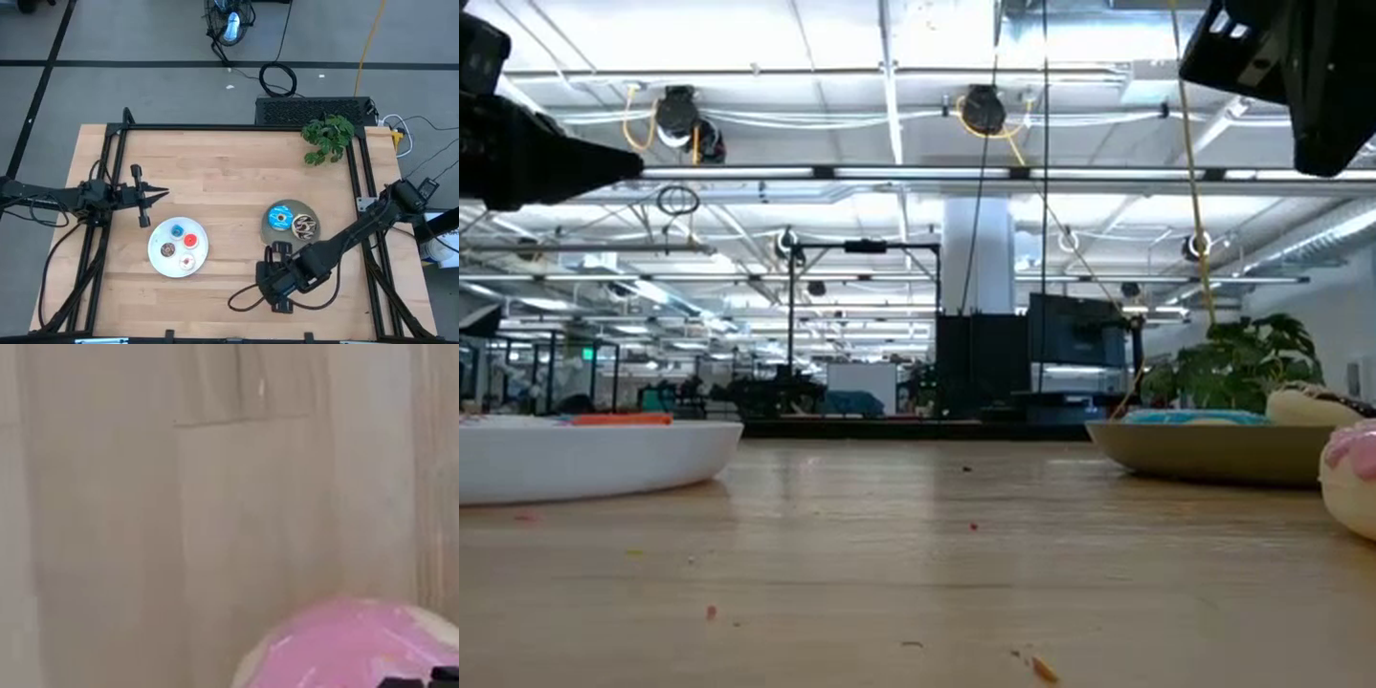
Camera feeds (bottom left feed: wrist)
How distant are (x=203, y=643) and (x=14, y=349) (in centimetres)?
11.6

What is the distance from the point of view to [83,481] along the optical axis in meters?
0.24

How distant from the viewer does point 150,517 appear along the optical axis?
0.24 metres

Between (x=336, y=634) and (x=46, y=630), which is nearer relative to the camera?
(x=336, y=634)

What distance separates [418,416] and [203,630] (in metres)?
0.10

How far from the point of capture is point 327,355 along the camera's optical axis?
0.732 feet

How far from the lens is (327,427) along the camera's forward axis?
0.22m

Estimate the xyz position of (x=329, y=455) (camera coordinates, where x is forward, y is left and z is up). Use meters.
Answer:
(0.222, -0.032, 0.019)

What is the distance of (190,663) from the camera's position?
230 millimetres

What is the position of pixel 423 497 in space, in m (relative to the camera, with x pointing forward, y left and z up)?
(0.213, -0.060, 0.006)

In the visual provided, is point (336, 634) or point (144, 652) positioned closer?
point (336, 634)

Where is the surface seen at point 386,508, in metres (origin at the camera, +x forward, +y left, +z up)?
(0.216, -0.049, 0.002)

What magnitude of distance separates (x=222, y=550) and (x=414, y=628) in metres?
0.07

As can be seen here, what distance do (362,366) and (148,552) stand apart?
0.09 metres

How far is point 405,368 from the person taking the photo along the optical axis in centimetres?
21.6

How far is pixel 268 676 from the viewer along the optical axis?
20.6 cm

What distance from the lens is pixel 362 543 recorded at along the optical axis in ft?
0.71

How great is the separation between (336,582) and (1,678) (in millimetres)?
118

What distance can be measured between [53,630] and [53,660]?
1.0 cm

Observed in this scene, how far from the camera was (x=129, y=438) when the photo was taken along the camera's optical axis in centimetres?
24.0

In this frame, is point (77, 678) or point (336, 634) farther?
point (77, 678)
